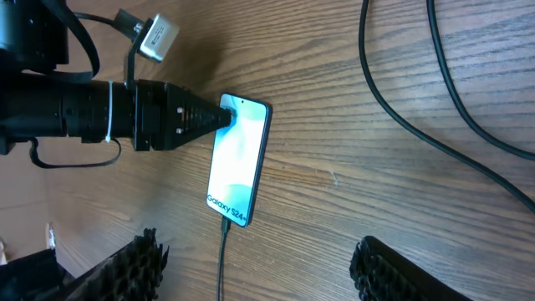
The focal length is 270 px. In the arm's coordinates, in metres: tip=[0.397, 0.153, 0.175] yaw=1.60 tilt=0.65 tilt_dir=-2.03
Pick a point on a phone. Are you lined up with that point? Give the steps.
Phone: at (240, 141)
Spot straight below the gripper: (379, 163)
Gap right in the picture ≈ -0.161 m
Gap up in the picture ≈ 0.010 m
Picture right, in the arm's axes = (cos(yaw), sin(yaw)) = (cos(1.60), sin(1.60)) = (-0.029, 1.000)
Picture up, in the arm's axes = (-sin(yaw), cos(yaw)) = (-1.000, -0.029)
Move = gap right * picture right + gap up * picture up = -0.161 * (-0.029, 1.000) + 0.010 * (-1.000, -0.029) = (-0.005, -0.161) m
Goal = tip + move = (0.397, 0.153) + (-0.005, -0.161) = (0.392, -0.008) m
Distance to move = sqrt((-0.005)^2 + (-0.161)^2) = 0.161 m
Lined up (within 0.02 m)? 0.161 >= 0.02, so no
